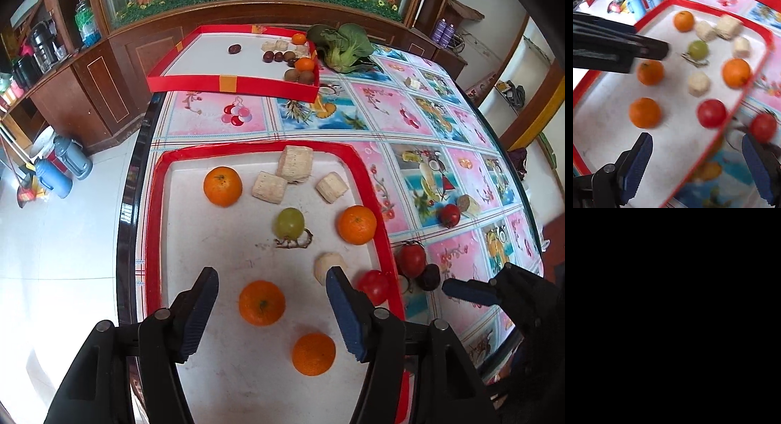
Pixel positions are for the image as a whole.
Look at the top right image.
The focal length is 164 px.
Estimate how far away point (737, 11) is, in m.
0.29
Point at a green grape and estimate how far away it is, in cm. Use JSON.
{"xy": [698, 49], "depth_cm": 21.2}
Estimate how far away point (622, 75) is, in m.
0.23
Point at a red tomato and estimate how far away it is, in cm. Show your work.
Pixel: (711, 113)
Endpoints: (698, 121), (725, 107)
Size in pixels = √((725 - 698)² + (121 - 107)²) = 30 px
Actual size ≈ 3.2 cm
Distance from the camera = focal length × actual size / size in pixels = 164 × 3.2 / 30 = 17.5 cm
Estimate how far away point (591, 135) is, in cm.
19.3
